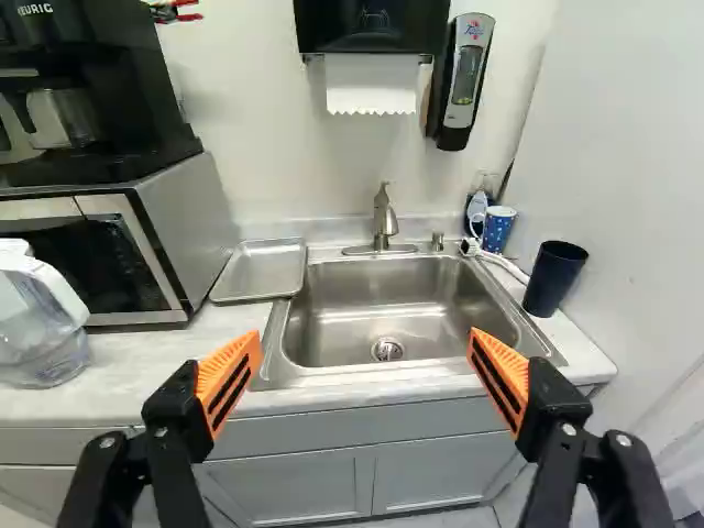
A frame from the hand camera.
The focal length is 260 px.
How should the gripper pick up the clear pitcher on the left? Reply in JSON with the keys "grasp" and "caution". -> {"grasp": "close firmly around the handle and lift straight up", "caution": "keep it upright in case there is liquid inside"}
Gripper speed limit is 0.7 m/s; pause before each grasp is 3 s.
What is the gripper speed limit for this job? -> 0.7 m/s
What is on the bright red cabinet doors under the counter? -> The cabinet doors are grey, not red.
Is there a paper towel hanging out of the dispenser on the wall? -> Yes, a white paper towel is hanging down from it.
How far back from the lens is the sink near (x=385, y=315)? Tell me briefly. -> Around 92 cm.
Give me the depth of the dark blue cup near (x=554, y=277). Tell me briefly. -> Close to 57 cm.
